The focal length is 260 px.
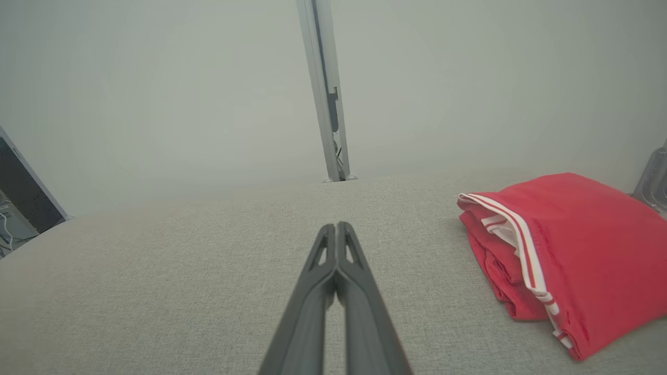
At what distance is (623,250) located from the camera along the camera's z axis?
21.6cm

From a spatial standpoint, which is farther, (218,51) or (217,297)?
(218,51)

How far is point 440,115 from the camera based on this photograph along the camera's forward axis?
70.8 centimetres

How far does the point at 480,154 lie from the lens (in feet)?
2.475

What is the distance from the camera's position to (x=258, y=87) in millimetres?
691

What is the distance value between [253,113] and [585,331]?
74.8 cm

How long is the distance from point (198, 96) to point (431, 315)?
747 mm

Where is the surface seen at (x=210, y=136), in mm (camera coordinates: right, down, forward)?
(-358, -153, 753)

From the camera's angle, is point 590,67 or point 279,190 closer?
point 279,190

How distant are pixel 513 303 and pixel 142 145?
36.77 inches

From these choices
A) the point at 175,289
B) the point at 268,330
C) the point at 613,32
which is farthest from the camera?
the point at 613,32

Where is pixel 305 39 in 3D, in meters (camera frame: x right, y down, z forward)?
(-0.067, -0.374, 0.638)

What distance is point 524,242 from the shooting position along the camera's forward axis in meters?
0.238

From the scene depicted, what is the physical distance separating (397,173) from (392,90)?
0.811 feet

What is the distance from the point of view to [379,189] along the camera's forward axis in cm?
46.3

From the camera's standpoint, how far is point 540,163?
0.750 m

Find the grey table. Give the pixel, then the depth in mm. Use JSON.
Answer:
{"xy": [157, 270], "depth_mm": 342}

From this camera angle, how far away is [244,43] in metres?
0.640
